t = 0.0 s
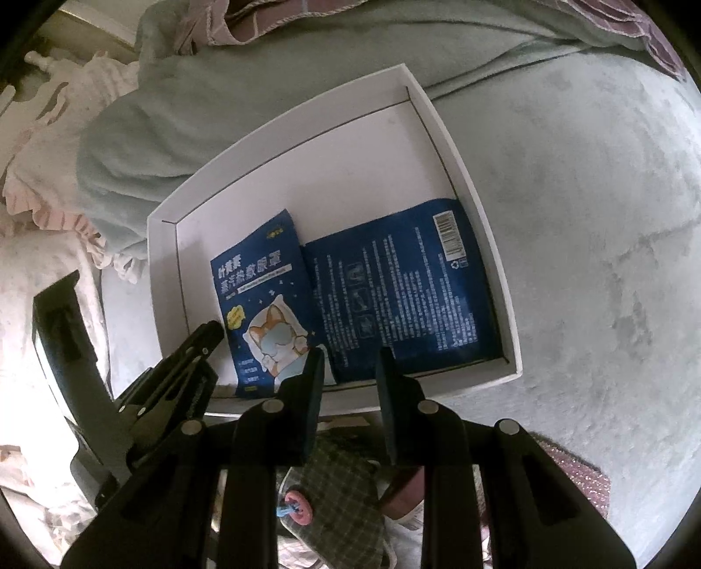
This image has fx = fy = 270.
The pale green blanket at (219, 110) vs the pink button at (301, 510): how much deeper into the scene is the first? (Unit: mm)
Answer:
46 mm
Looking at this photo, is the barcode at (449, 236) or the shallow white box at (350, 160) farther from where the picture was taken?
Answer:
the shallow white box
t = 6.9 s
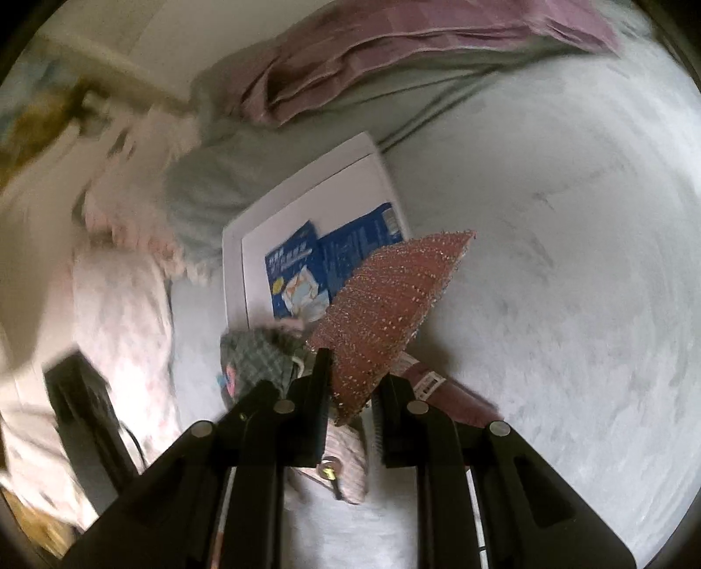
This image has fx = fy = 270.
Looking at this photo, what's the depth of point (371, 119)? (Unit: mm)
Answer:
282 mm
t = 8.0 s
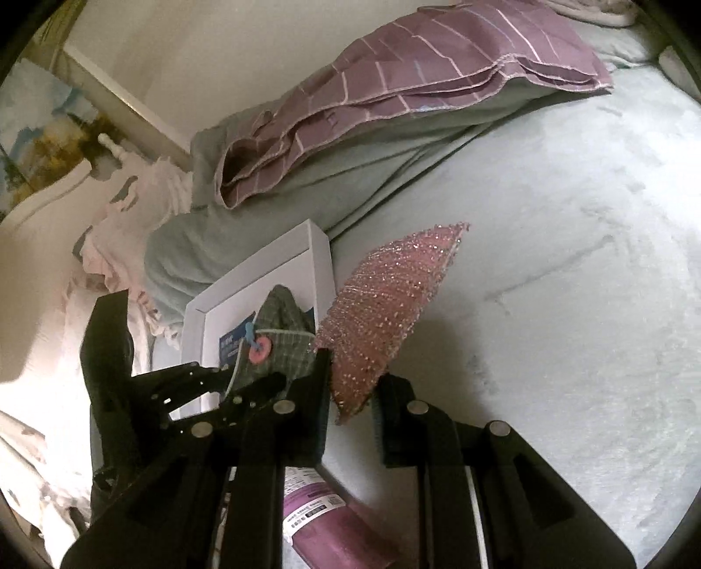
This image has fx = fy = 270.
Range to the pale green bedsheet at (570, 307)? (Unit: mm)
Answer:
139 mm
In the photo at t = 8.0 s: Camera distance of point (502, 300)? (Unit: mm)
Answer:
175 mm
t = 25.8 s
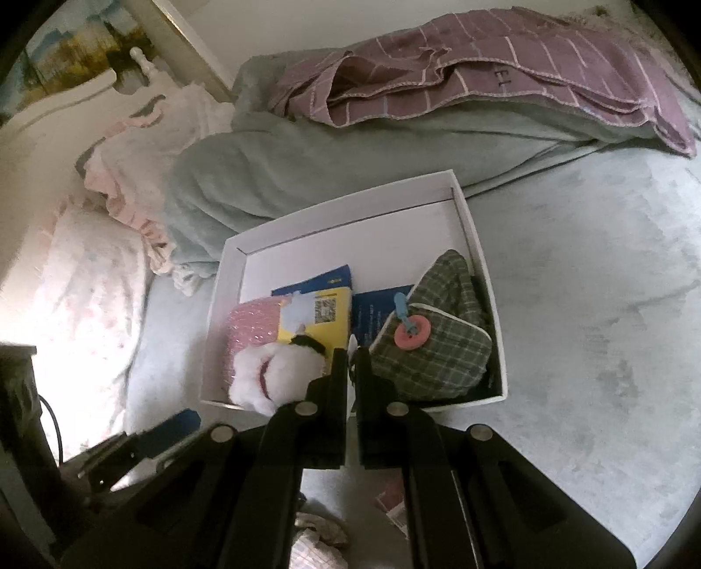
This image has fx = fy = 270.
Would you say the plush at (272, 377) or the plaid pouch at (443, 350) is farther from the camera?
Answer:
the plush
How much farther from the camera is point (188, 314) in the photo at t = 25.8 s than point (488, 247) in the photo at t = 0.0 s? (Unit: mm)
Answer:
273 mm
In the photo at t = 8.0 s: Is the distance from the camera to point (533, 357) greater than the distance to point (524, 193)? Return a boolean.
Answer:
false
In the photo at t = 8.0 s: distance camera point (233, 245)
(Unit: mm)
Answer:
347 mm
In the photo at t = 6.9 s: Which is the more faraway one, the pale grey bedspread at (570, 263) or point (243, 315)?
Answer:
point (243, 315)
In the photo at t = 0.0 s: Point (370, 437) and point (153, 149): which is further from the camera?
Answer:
point (153, 149)
